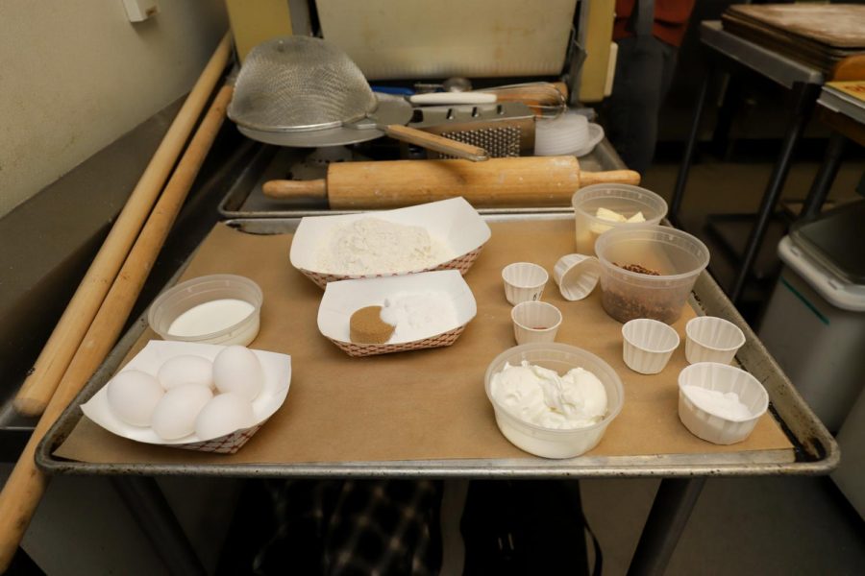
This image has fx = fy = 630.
Let me know the depth of the metal mesh strainer at (320,100). Answer: 85.8 cm
Which has the lower depth value, the wooden dowel rod at (115,244) or the brown parchment paper? Answer: the brown parchment paper
The paper tray of eggs at (192,396) — depth? Answer: 52.4 cm
Please tell me the depth of the surface at (701,330) as seen from the camera. Answer: 59.7 cm
Could you tell me how far apart the paper tray of eggs at (192,396) and the metal mesh strainer at (320,100) really are? Answer: 48.3 cm
Between the surface at (315,452) and the surface at (436,348), which is further from where the shot was taken? Answer: the surface at (436,348)
Quick one: depth of the surface at (67,362)? Answer: 59.0 cm
Between the surface at (701,330) and the brown parchment paper at (418,382), what's the distance? Answer: 27.2 cm
